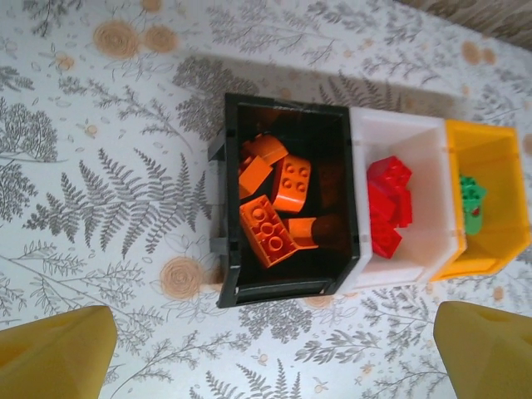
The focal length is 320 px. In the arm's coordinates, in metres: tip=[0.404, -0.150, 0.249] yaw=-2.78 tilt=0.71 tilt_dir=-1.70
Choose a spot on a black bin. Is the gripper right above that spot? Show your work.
Black bin: pixel (233, 209)
Spot straight below the gripper: (181, 274)
Error right in the picture ≈ 0.030 m
Error up in the picture ≈ 0.053 m
Picture right, in the arm's axes = (cos(yaw), sin(yaw)) = (cos(-2.78), sin(-2.78)) = (-0.935, -0.354)
Picture up, in the arm's axes = (-sin(yaw), cos(yaw)) = (0.354, -0.935)
Move = error right × picture right + error up × picture up = 0.030 × (-0.935, -0.354) + 0.053 × (0.354, -0.935) = (-0.009, -0.060) m
Target = tip + move = (0.404, -0.150) + (-0.009, -0.060) = (0.395, -0.210) m
Distance to move = √((-0.009)² + (-0.060)²) = 0.061 m
Lined up (within 0.02 m)? 0.061 ≥ 0.02, so no
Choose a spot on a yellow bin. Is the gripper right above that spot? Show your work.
Yellow bin: pixel (499, 166)
Spot straight below the gripper: (181, 274)
Error right in the picture ≈ 0.371 m
Error up in the picture ≈ 0.119 m
Picture right, in the arm's axes = (cos(yaw), sin(yaw)) = (cos(-2.78), sin(-2.78)) = (-0.935, -0.354)
Picture up, in the arm's axes = (-sin(yaw), cos(yaw)) = (0.354, -0.935)
Move = error right × picture right + error up × picture up = 0.371 × (-0.935, -0.354) + 0.119 × (0.354, -0.935) = (-0.305, -0.243) m
Target = tip + move = (0.404, -0.150) + (-0.305, -0.243) = (0.099, -0.393) m
Distance to move = √((-0.305)² + (-0.243)²) = 0.390 m
Lined up (within 0.02 m)? 0.390 ≥ 0.02, so no
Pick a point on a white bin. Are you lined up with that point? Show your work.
White bin: pixel (399, 134)
Spot straight below the gripper: (181, 274)
Error right in the picture ≈ 0.225 m
Error up in the picture ≈ 0.147 m
Picture right, in the arm's axes = (cos(yaw), sin(yaw)) = (cos(-2.78), sin(-2.78)) = (-0.935, -0.354)
Picture up, in the arm's axes = (-sin(yaw), cos(yaw)) = (0.354, -0.935)
Move = error right × picture right + error up × picture up = 0.225 × (-0.935, -0.354) + 0.147 × (0.354, -0.935) = (-0.158, -0.217) m
Target = tip + move = (0.404, -0.150) + (-0.158, -0.217) = (0.246, -0.367) m
Distance to move = √((-0.158)² + (-0.217)²) = 0.268 m
Lined up (within 0.02 m)? 0.268 ≥ 0.02, so no
